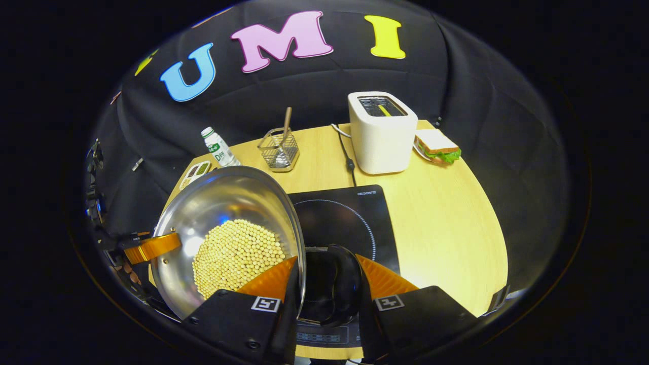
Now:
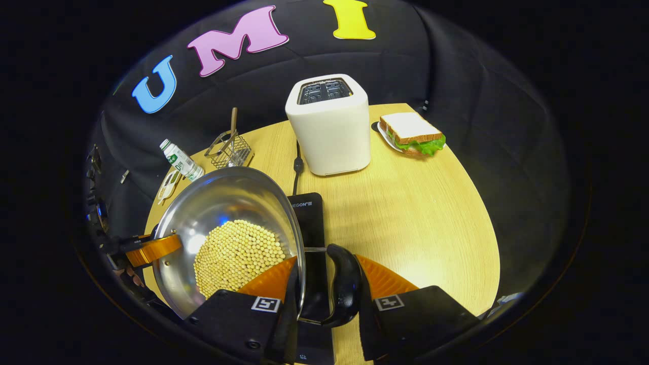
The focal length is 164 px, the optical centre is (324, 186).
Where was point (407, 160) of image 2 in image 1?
[432, 167]
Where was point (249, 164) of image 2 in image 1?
[295, 161]
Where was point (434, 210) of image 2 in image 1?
[454, 203]
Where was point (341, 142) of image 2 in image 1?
[395, 148]
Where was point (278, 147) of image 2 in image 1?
[322, 148]
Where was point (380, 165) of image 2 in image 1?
[413, 169]
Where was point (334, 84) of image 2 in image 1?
[382, 101]
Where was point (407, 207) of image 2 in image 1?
[435, 200]
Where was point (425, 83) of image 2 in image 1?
[441, 101]
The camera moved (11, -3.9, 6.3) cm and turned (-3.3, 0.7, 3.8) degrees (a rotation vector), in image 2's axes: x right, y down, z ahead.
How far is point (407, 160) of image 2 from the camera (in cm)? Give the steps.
Same point in image 1: (432, 167)
Lens distortion: too large to triangulate
Depth by eye ≈ 30.6 cm
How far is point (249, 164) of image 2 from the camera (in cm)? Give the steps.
Same point in image 1: (295, 161)
Lens distortion: too large to triangulate
Depth by eye ≈ 42.1 cm
